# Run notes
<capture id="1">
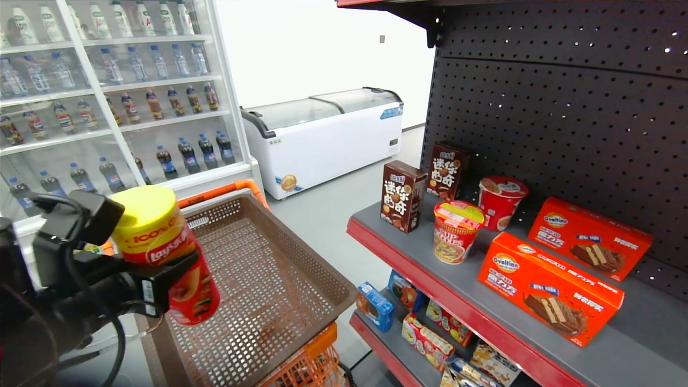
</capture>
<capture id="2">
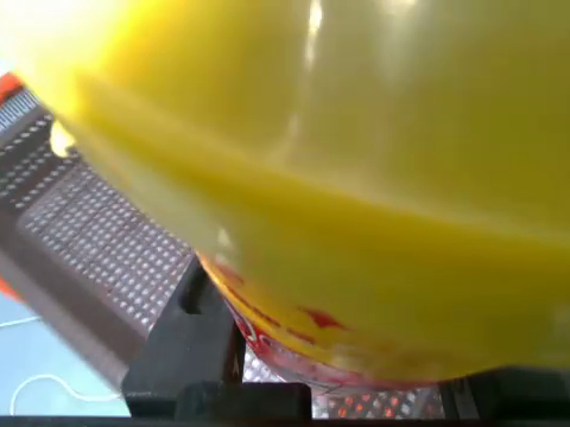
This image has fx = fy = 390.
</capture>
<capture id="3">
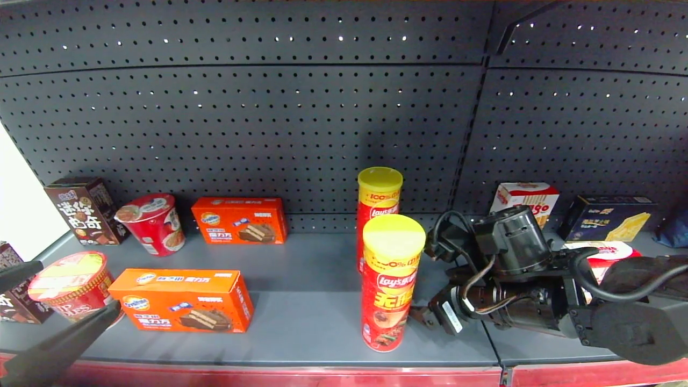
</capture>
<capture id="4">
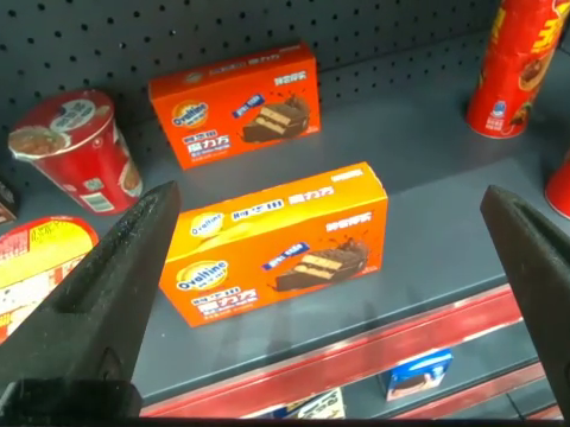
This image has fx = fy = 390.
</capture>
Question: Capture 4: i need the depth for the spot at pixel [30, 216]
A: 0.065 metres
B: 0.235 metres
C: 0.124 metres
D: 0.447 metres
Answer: D: 0.447 metres

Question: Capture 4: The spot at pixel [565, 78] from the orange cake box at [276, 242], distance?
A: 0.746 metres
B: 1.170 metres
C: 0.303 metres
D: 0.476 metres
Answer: D: 0.476 metres

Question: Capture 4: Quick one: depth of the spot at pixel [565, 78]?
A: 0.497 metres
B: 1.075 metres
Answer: A: 0.497 metres

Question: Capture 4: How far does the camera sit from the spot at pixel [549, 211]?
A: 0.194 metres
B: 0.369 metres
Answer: B: 0.369 metres

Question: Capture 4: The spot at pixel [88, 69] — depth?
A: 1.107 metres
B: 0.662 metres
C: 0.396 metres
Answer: C: 0.396 metres

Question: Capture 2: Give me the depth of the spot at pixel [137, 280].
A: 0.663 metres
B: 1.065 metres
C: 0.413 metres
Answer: C: 0.413 metres

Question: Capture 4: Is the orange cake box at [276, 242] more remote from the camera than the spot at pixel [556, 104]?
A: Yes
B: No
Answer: B: No

